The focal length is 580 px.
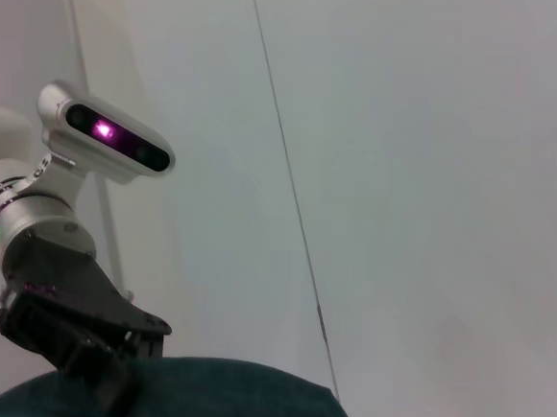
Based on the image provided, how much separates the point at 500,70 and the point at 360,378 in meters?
0.386

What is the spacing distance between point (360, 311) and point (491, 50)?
32.2 cm

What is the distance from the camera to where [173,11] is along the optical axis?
963 millimetres

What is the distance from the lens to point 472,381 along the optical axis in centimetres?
56.2

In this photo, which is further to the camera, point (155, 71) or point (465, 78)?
point (155, 71)

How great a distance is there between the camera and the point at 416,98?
0.568 metres

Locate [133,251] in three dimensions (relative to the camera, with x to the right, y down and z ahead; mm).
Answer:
(-319, 95, 1275)

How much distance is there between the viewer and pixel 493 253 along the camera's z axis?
522 mm

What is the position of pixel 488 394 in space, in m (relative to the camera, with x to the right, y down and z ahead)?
(0.196, 0.174, 0.549)

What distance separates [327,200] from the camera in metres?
0.697

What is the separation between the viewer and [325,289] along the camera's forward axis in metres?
0.725

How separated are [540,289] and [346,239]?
0.772ft

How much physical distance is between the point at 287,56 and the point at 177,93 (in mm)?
321

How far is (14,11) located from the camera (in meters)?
1.395

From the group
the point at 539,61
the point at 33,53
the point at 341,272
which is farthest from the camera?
the point at 33,53

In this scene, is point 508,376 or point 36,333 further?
point 508,376

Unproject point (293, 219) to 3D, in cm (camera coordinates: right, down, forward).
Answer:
(1.9, 1.4, 75.9)

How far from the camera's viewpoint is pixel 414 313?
608 mm

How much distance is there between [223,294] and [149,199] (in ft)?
1.019

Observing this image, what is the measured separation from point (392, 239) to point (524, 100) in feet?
0.662

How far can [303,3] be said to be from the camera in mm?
688

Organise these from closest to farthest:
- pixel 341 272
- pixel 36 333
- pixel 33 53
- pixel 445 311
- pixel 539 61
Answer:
1. pixel 36 333
2. pixel 539 61
3. pixel 445 311
4. pixel 341 272
5. pixel 33 53

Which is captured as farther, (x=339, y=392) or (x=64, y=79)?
(x=64, y=79)
